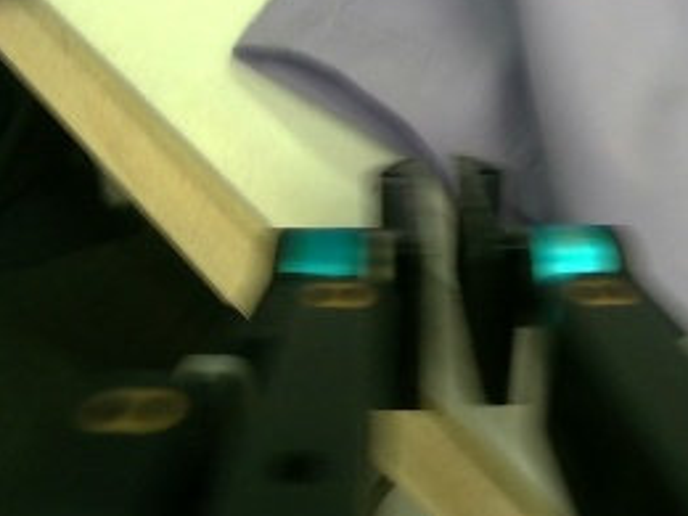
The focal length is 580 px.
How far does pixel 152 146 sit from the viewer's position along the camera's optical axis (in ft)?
0.544

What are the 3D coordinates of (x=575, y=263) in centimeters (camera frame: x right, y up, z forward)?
(3.4, -0.1, 8.1)

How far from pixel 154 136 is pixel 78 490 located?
13.1cm

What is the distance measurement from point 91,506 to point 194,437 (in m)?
0.010

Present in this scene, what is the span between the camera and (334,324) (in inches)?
2.66

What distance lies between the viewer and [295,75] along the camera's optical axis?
16.0 cm

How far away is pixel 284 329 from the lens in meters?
0.067

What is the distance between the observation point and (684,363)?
0.059m

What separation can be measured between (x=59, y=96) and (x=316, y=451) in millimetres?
158

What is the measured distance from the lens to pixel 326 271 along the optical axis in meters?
0.081

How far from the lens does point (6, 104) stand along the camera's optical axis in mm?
332

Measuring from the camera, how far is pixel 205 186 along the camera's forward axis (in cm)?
16.3

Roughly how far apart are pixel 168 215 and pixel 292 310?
0.338 feet

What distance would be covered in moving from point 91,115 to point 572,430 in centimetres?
15.5

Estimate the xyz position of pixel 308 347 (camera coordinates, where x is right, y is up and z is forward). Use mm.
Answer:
(-4, -10, 63)

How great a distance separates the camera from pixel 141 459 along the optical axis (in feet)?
0.175

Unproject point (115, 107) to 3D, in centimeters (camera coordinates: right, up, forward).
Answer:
(-6.5, 4.3, 16.8)
